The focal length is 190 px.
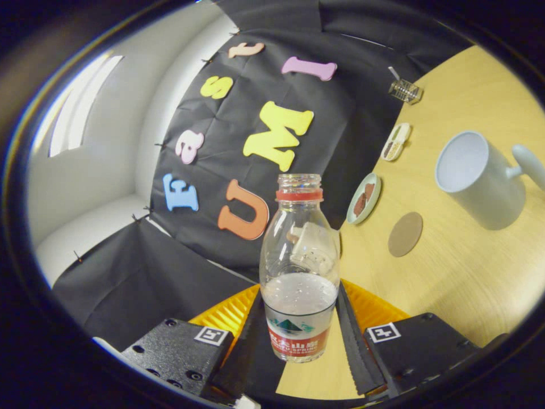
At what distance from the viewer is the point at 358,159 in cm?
74.0

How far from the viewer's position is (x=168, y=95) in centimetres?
129.1

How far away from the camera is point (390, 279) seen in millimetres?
271

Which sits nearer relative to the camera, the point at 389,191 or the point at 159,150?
the point at 389,191

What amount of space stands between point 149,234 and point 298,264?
1.440 metres

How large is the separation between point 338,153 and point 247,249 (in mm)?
771

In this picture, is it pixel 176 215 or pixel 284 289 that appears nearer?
pixel 284 289

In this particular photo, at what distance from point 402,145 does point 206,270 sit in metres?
1.227

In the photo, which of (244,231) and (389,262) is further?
(244,231)

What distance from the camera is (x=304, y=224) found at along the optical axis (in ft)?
0.338

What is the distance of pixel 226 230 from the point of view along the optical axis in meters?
1.099

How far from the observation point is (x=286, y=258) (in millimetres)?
101

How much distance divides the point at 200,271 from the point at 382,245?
40.22 inches

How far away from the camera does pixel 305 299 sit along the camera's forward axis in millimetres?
95

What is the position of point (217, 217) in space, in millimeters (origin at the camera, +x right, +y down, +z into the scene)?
(-341, 86, 1106)

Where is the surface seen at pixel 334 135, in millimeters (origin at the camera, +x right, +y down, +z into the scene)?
(271, -364, 759)

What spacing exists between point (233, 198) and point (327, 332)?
973 millimetres

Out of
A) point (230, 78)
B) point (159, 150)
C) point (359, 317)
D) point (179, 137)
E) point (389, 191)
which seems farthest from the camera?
point (159, 150)

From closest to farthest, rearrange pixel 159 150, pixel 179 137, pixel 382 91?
pixel 382 91 → pixel 179 137 → pixel 159 150

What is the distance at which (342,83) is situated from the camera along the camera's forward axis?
688mm

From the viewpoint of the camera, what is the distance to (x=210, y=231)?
3.722 ft

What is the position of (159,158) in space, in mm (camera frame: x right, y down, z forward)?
(-925, -425, 1268)

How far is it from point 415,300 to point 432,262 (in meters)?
0.075
